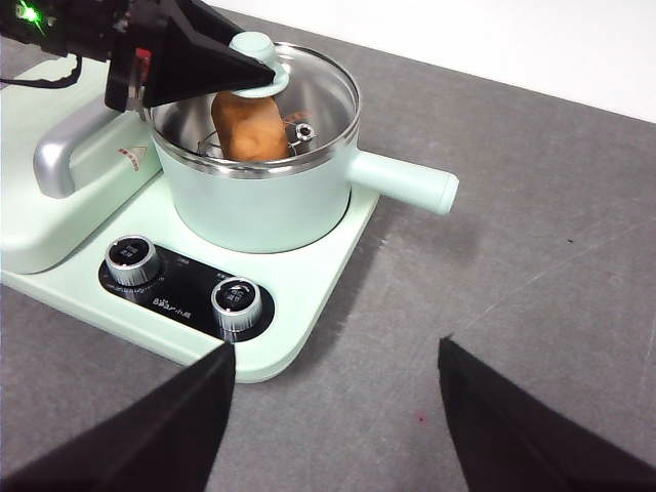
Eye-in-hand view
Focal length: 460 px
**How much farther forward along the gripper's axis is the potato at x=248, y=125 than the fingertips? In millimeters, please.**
Approximately 249 millimeters.

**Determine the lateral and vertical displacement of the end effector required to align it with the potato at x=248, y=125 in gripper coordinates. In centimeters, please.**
The alignment correction needed for the potato at x=248, y=125 in the gripper's own frame is 6.6 centimeters to the left and 3.0 centimeters up.

